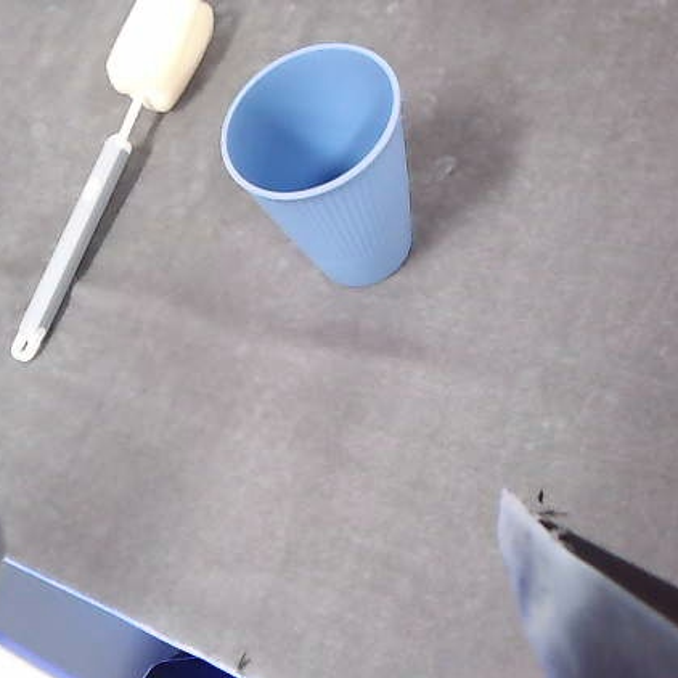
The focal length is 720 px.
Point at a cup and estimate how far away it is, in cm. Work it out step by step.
Pixel: (312, 132)
Edge pixels: (303, 49), (326, 276)
Span in the image = √((326 - 303)² + (276 - 49)²) = 228 px
Physical span ≈ 11.3 cm
Depth = focal length · physical span / span in the image = 720 · 11.3 / 228 = 35.7 cm
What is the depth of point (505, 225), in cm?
38.9
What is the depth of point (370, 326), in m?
0.398
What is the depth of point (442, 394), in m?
0.369
